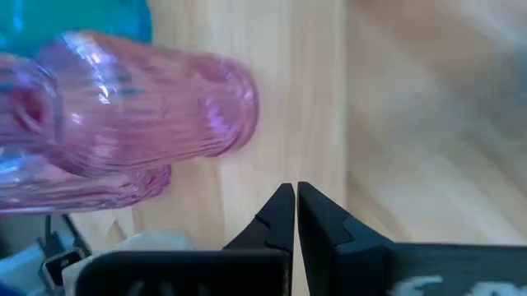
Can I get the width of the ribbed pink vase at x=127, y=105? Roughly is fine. about 6 centimeters
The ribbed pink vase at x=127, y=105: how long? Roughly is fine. about 11 centimeters
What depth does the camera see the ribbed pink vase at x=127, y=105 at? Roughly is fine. about 11 centimeters
